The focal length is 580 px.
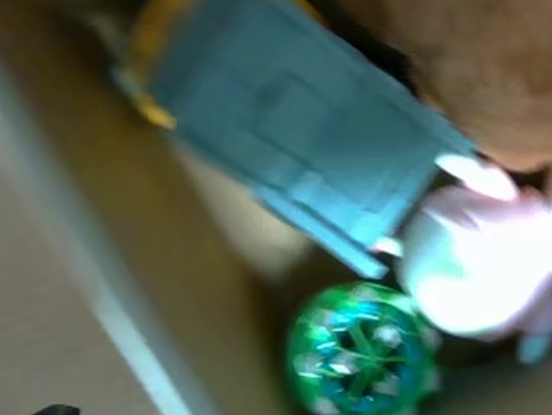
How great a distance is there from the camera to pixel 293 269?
22.7 centimetres

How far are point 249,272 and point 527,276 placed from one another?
0.347 ft

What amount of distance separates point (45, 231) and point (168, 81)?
118 mm

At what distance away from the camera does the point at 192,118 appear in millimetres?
145

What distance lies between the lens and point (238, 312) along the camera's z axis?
0.19 m

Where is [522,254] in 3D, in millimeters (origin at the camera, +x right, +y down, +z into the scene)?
(76, 15, 171)

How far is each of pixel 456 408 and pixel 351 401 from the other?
37 mm

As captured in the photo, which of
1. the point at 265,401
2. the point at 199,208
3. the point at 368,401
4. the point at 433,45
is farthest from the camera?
the point at 199,208

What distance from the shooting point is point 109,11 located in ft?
0.71

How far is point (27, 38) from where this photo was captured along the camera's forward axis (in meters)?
0.15

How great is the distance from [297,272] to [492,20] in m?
0.12

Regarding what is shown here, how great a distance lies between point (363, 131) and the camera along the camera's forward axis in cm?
15.0

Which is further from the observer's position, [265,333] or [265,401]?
[265,333]

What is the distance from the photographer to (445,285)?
0.562 ft

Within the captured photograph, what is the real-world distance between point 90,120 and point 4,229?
0.10 m

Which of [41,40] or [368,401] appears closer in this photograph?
[41,40]

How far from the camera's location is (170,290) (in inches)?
5.91

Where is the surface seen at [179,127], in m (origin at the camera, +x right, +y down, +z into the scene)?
(-0.023, -0.019, 0.146)

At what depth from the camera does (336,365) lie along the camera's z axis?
0.645 ft

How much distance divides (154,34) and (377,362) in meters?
0.12

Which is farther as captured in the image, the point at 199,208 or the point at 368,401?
the point at 199,208

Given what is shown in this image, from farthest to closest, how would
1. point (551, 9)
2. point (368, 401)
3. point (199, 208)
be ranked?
point (199, 208) → point (368, 401) → point (551, 9)

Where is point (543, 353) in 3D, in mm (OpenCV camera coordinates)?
(94, 51, 192)
